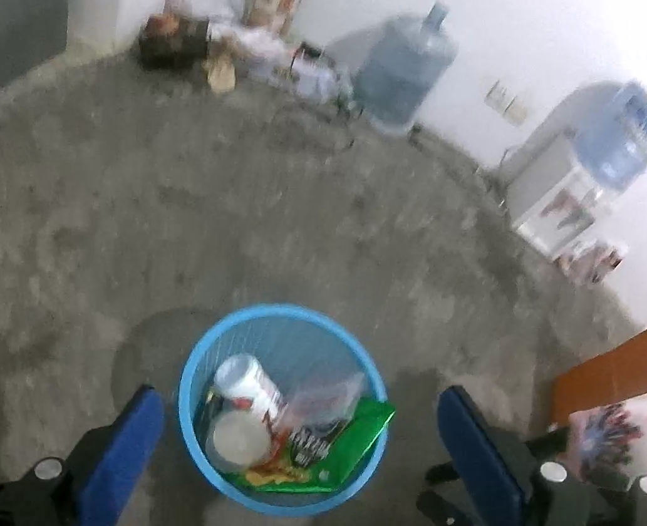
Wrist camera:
How far would I have to move to get from the spot at (90, 181) to the dispenser at (609, 139) in a straight line, in centimeters? -> 148.2 cm
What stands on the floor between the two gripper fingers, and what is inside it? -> A blue basket stands between the gripper fingers, with a can and food wrappers inside it.
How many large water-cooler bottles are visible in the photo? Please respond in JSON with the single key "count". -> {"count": 2}
distance camera the dispenser at (609, 139)
I need it in centimeters. -> 97.9 cm
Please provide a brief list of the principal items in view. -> Blue basket, can, green wrapper, water bottles, water dispenser, gripper fingers
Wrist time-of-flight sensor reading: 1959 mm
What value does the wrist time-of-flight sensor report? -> 1959 mm
